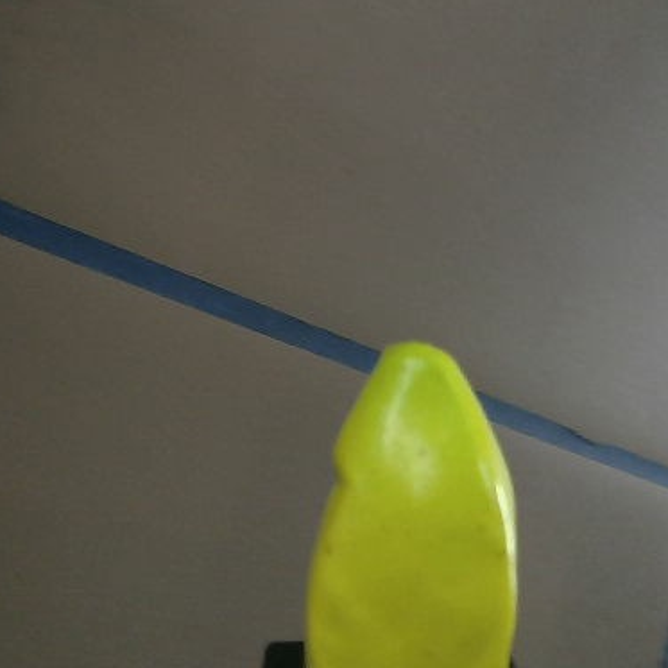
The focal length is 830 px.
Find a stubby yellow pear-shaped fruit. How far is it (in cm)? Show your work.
Position in the image: (412, 588)
Endpoints: (328, 505), (513, 505)
Size in the image = 513 - 328 = 185 px
True size ≈ 2.9 cm
Depth = focal length × true size / size in the image = 830 × 2.9 / 185 = 13.0 cm
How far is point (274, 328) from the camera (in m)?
0.267
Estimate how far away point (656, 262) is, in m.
0.318
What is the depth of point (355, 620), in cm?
12.4
